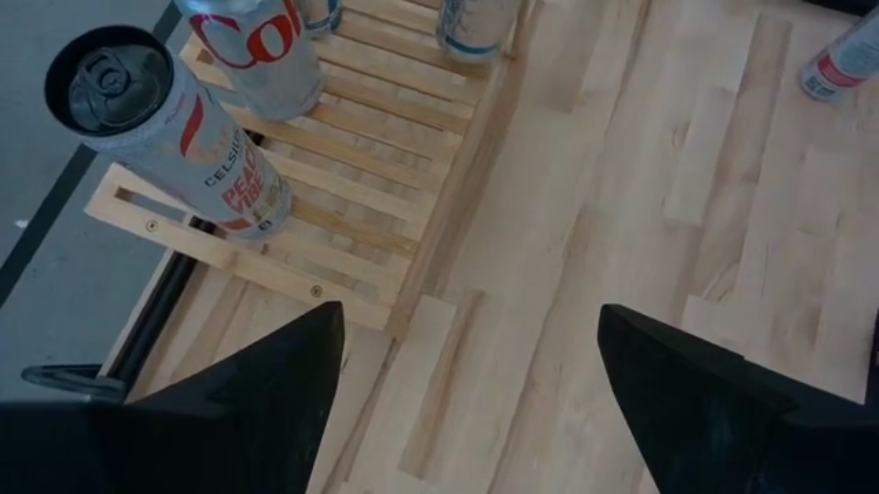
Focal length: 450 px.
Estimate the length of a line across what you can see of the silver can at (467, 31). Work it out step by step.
Real size ≈ 5.7 cm
Edge pixels: (437, 31), (508, 31)
Apparent size = 508 - 437 = 71 px
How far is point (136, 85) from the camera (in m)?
0.188
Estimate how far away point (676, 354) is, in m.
0.079
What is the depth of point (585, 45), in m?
0.568
